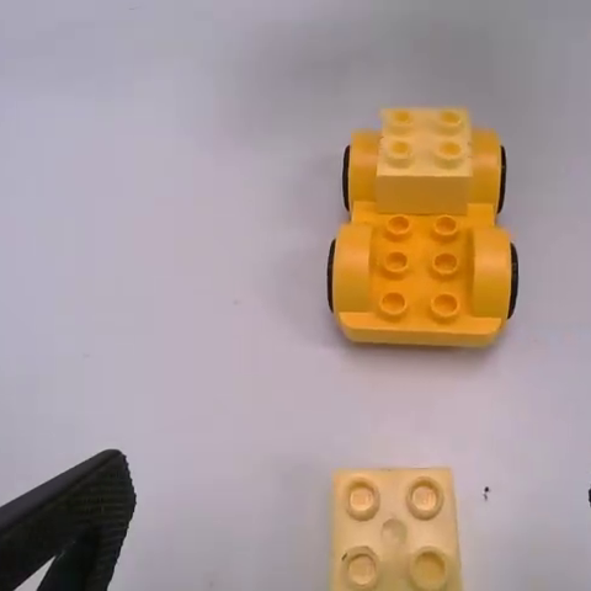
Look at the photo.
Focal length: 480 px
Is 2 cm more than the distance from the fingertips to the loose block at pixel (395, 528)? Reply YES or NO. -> NO.
